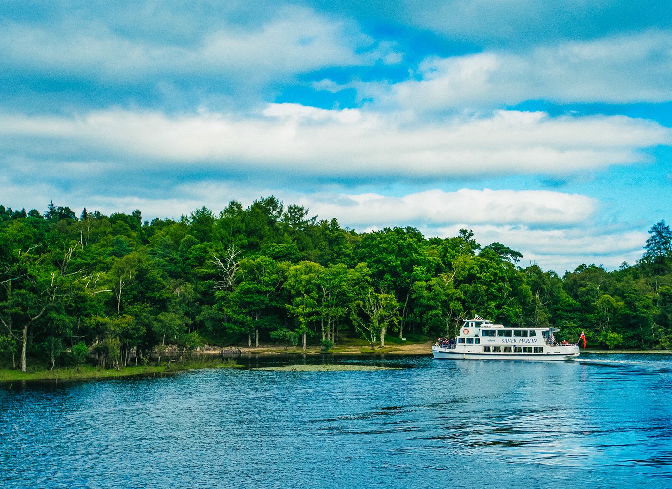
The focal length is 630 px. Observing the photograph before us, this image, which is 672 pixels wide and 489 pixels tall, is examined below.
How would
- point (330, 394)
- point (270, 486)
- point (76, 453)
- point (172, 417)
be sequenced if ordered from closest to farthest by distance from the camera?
point (270, 486) → point (76, 453) → point (172, 417) → point (330, 394)

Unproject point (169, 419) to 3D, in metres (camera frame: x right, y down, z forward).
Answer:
(-13.27, 13.94, 50.00)

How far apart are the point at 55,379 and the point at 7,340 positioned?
6.90 metres

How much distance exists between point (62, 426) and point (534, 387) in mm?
46602

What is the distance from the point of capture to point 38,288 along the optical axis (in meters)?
72.5

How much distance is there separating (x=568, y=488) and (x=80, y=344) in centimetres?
6213

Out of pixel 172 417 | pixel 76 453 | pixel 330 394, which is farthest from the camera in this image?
pixel 330 394

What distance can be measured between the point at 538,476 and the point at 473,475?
3.44 meters

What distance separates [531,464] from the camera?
119 ft

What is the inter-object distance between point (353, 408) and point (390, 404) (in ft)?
13.9

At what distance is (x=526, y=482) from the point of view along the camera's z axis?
1297 inches

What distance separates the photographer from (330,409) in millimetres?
53469

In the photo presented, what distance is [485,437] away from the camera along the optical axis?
4247 centimetres

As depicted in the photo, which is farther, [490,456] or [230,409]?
[230,409]

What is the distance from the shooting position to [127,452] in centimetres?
3938

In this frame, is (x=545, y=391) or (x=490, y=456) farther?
(x=545, y=391)

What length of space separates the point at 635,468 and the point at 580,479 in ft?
13.7

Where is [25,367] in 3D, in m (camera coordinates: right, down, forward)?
(-36.05, 14.29, 72.62)

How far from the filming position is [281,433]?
44.4 meters

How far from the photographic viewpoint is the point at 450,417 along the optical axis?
50156 millimetres

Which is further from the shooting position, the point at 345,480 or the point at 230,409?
the point at 230,409

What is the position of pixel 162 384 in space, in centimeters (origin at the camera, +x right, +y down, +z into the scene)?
(-1944, 1568, 7012)

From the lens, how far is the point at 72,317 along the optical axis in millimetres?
74000
